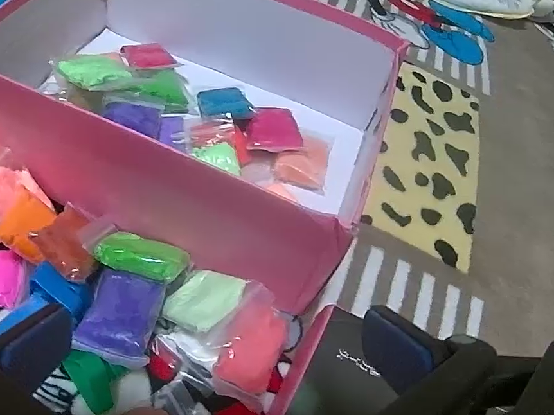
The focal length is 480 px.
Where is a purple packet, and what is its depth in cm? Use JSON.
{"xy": [117, 329], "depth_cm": 25.6}
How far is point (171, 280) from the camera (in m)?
0.27
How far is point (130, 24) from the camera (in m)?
0.44
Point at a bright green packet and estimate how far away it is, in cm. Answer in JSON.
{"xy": [120, 250], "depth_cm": 27.4}
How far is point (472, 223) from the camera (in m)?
0.38
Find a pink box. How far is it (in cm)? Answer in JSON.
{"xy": [292, 51], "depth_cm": 39.2}
